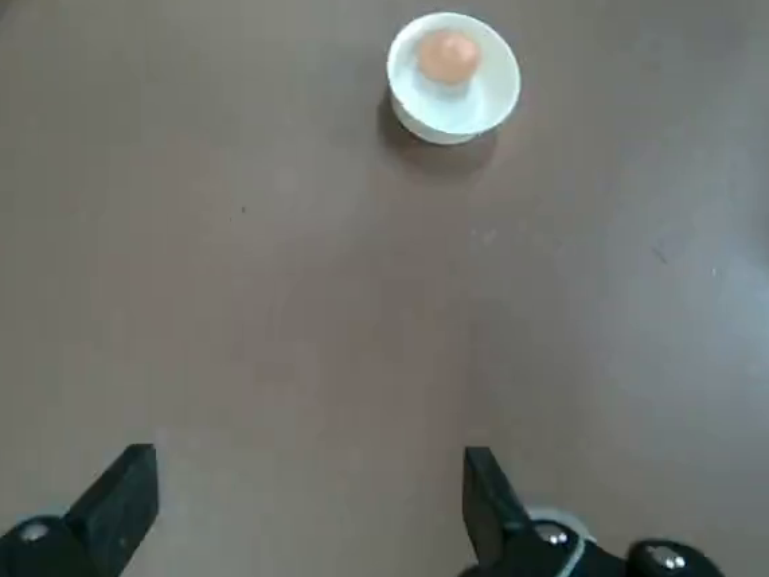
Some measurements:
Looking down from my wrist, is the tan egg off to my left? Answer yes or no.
no
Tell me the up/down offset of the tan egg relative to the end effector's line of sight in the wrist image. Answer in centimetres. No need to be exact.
22 cm up
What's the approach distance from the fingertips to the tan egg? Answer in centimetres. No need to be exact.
35 cm
